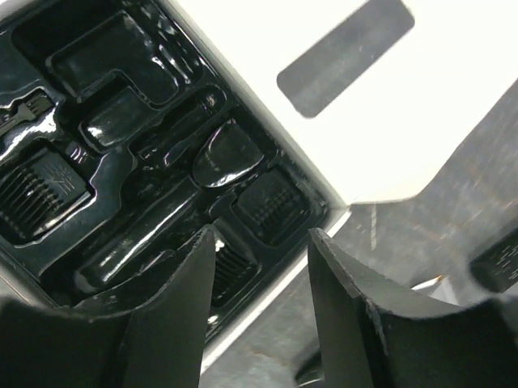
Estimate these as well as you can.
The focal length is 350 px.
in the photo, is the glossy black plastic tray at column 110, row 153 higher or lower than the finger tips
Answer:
higher
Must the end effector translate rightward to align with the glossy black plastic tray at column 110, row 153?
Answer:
no
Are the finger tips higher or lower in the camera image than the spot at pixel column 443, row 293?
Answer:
higher
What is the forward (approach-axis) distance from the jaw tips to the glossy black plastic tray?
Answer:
9 centimetres
